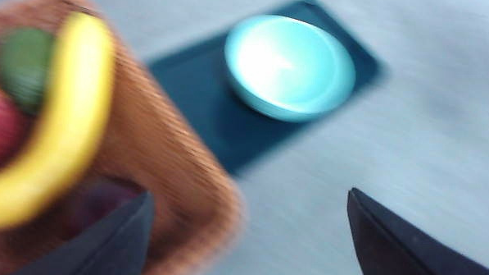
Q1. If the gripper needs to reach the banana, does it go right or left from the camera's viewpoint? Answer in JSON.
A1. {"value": "left"}

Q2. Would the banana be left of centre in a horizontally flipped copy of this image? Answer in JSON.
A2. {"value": "no"}

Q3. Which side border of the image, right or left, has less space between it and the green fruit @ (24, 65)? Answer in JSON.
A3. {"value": "left"}

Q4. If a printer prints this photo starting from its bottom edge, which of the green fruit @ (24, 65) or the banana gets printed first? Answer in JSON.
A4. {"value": "the banana"}

